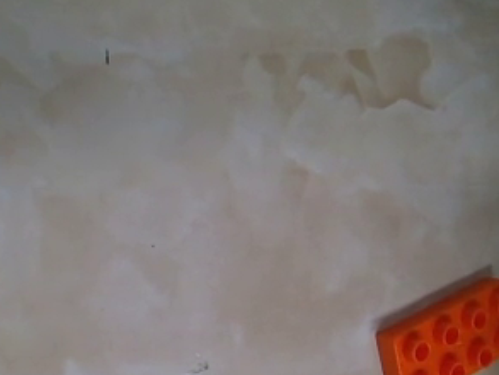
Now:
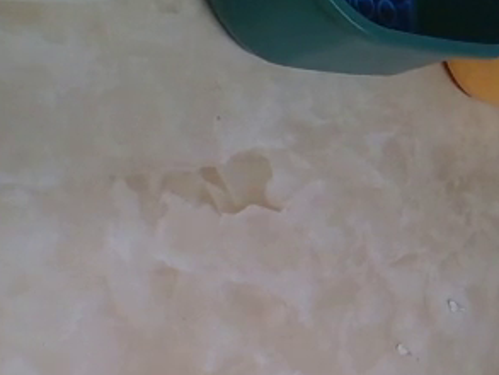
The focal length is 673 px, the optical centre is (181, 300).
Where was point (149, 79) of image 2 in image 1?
out of view
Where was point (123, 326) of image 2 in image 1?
[242, 232]
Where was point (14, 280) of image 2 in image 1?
[125, 170]
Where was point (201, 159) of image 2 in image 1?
[350, 39]
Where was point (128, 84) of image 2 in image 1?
out of view
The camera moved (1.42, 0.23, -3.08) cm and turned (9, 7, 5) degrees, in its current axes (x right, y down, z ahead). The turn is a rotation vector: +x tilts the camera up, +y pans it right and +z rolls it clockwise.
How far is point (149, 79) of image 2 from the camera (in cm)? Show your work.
In image 1: out of view, so can't triangulate
Estimated depth ≈ 26.6 cm
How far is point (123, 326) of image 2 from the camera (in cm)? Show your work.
In image 1: (242, 232)
Lens distortion: small
With the camera's turn undone = (242, 232) rotated by (-9, -7, -5) degrees = (158, 337)
Shift in x = 158 − 123 = 35 px
Pixels from centre = 158 − 181 = -23 px
Depth = (focal length × move right − pixels from centre × move ahead) ÷ shift = (673 × 1.42 − (-23) × (-3.08)) ÷ 35 = (955.66 − 70.84) ÷ 35 = 884.82 ÷ 35 = 25.3 cm
